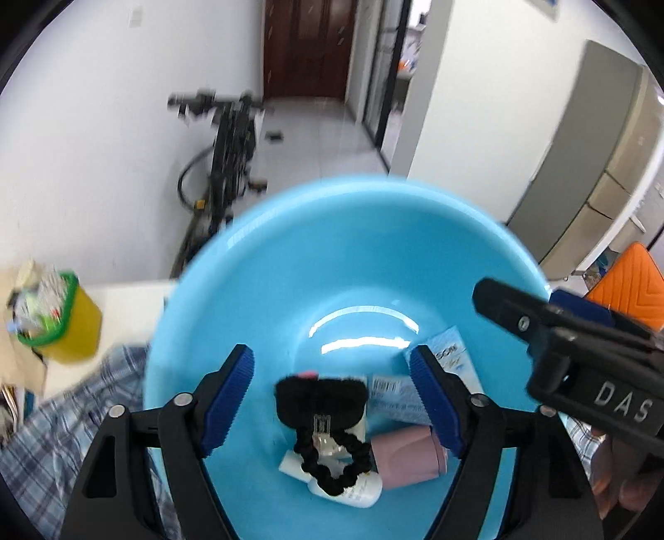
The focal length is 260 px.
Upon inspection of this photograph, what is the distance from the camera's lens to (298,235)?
0.586ft

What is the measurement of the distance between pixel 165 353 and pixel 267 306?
0.314 ft

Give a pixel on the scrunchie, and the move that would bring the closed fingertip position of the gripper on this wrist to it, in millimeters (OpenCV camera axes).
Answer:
(328, 453), offset (-2, 103, 39)

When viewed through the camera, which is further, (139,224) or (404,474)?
(139,224)

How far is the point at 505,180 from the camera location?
1.303m

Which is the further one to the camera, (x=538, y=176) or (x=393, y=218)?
(x=538, y=176)

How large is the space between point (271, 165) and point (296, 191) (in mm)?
1919

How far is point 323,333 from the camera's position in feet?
0.799

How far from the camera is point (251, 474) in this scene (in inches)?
6.04

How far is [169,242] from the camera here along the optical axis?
1.074 m

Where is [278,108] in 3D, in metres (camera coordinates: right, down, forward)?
(-0.684, -2.217, 2.700)

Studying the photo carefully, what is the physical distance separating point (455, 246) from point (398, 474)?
8.19 inches

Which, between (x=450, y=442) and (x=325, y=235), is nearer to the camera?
(x=450, y=442)

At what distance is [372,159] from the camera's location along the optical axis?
6.593 ft

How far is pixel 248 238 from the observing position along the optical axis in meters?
0.155

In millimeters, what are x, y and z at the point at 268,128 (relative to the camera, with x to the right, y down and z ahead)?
(-666, -1597, 2283)

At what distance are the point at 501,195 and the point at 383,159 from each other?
1052 mm

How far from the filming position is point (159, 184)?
91.7cm
